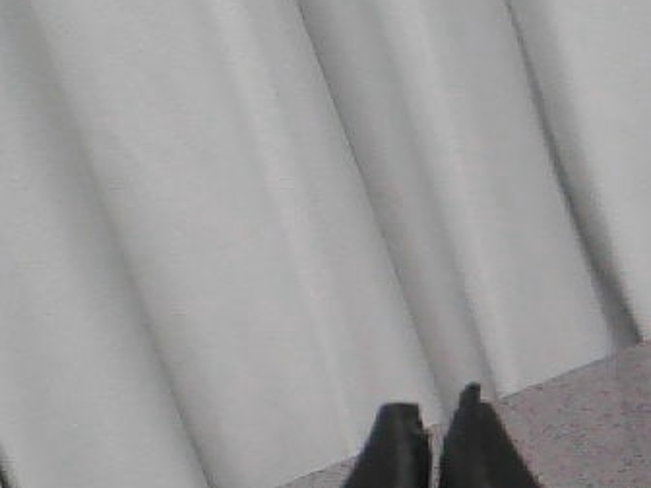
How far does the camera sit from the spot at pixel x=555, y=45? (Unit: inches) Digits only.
24.6
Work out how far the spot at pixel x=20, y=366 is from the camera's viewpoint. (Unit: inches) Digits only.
22.7
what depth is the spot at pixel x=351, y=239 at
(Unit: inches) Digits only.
23.5
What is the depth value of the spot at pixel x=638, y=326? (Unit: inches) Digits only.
26.2
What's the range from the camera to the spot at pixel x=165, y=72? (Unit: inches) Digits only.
23.9
